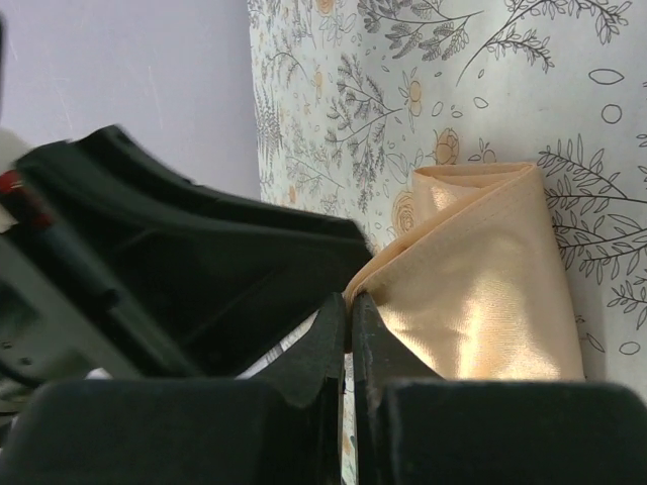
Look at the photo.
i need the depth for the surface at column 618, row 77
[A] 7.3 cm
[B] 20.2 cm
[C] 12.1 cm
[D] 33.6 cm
[C]
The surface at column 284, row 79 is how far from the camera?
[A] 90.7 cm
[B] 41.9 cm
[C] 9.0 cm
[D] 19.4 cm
[B]
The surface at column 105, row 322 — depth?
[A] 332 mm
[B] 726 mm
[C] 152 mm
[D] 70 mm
[C]
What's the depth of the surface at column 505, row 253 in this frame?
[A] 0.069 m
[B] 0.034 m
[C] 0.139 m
[C]
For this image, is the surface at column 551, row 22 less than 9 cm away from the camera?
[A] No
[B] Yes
[A]
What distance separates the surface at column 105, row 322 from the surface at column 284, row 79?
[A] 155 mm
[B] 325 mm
[B]
